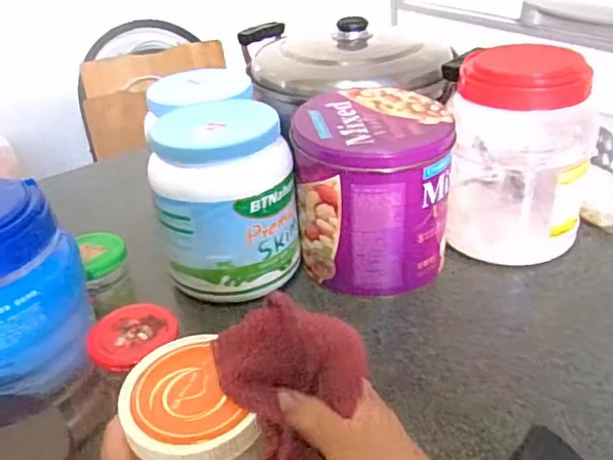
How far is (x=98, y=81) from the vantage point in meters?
1.247

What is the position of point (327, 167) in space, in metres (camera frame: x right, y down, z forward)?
(0.018, -0.056, 0.536)

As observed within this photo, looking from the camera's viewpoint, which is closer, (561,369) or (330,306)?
(561,369)

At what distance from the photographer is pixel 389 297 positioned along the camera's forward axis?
0.595 meters

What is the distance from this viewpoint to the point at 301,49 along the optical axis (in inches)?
28.29

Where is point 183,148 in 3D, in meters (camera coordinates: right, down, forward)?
(-0.110, -0.073, 0.527)

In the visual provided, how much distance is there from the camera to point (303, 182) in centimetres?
57.2

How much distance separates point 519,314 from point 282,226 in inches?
9.01

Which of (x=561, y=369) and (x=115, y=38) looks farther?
(x=115, y=38)

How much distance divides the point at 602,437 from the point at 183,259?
14.72 inches

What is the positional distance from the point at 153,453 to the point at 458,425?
0.247m

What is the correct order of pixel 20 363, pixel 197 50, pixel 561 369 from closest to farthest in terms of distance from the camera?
1. pixel 20 363
2. pixel 561 369
3. pixel 197 50

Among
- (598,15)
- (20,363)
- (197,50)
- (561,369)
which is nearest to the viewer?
(20,363)

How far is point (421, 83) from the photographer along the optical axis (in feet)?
2.221

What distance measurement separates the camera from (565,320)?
21.35 inches

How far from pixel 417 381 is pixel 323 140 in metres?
0.222

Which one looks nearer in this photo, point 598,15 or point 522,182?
point 522,182

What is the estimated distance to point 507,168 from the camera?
58.2 centimetres

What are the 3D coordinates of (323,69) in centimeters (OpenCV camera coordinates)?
(2.0, -19.0, 70.9)

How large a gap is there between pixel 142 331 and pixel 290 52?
0.416 m

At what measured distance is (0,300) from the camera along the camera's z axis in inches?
15.43

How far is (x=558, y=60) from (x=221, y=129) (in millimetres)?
323

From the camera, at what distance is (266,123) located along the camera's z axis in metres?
0.551
